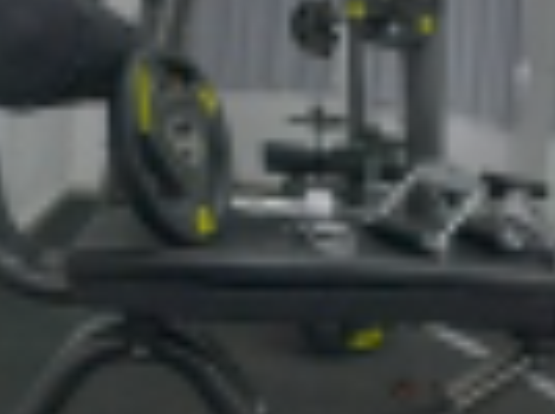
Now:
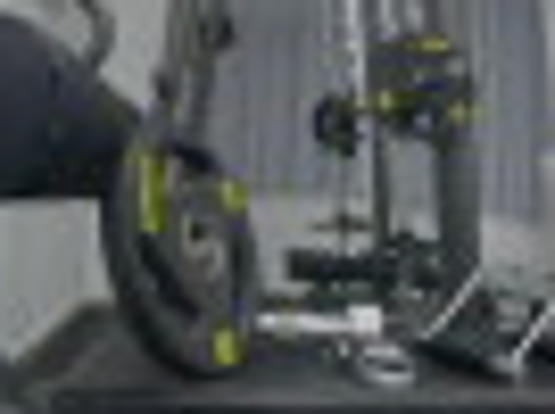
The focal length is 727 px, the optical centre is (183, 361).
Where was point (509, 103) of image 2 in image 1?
[487, 12]
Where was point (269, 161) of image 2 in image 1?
[249, 57]
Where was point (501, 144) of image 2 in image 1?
[477, 51]
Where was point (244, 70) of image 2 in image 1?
out of view
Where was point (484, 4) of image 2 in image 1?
out of view
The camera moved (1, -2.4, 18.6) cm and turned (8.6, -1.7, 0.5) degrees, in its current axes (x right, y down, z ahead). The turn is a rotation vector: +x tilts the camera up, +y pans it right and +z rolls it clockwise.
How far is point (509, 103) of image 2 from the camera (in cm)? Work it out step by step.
Same point in image 1: (487, 12)
Lens distortion: too large to triangulate
Depth ≈ 409.7 cm
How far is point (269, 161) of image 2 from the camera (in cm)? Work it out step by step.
Same point in image 1: (249, 57)
Lens distortion: too large to triangulate
Depth ≈ 428.6 cm
